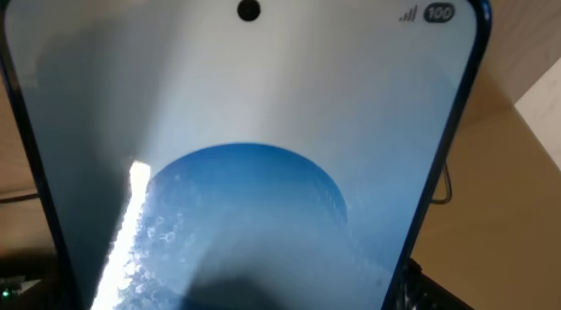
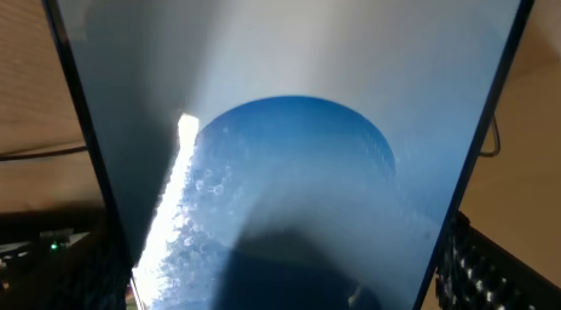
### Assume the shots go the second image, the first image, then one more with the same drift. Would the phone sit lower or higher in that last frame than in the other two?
lower

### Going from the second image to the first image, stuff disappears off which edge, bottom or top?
bottom

